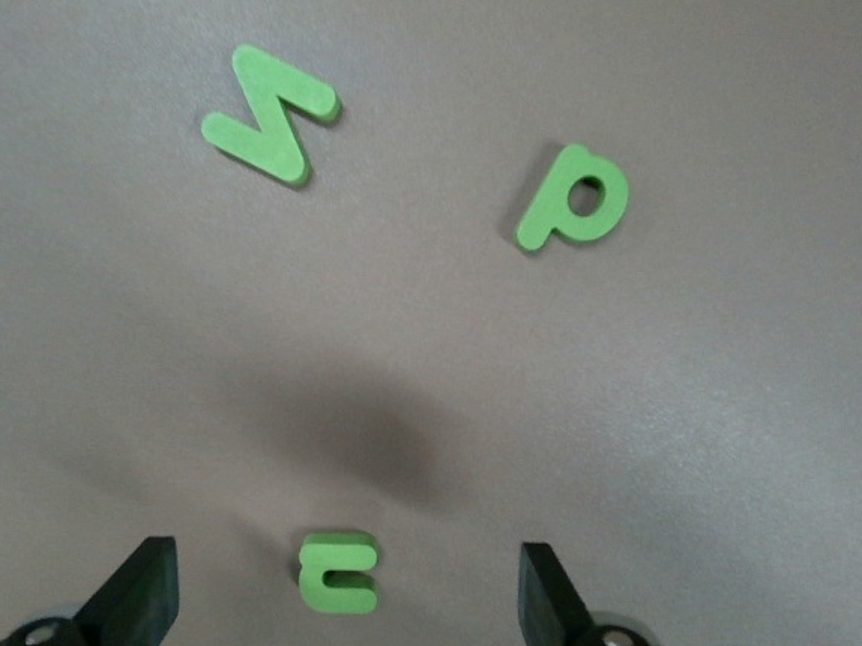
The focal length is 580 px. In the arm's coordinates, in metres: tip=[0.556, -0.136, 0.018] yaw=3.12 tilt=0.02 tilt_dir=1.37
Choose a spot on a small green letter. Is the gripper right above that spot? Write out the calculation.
Small green letter: pixel (338, 573)
Where the gripper would land: (353, 542)
Error right in the picture ≈ -0.006 m
Error up in the picture ≈ -0.014 m
Picture right, in the arm's axes = (cos(yaw), sin(yaw)) = (cos(3.12), sin(3.12)) = (-1.000, 0.022)
Picture up, in the arm's axes = (-sin(yaw), cos(yaw)) = (-0.022, -1.000)
Move = error right × picture right + error up × picture up = -0.006 × (-1.000, 0.022) + (-0.014) × (-0.022, -1.000) = (0.006, 0.014) m
Goal = tip + move = (0.556, -0.136) + (0.006, 0.014) = (0.562, -0.122) m
Distance to move = √(0.006² + 0.014²) = 0.015 m
Lined up (within 0.02 m)? 0.015 < 0.02, so yes
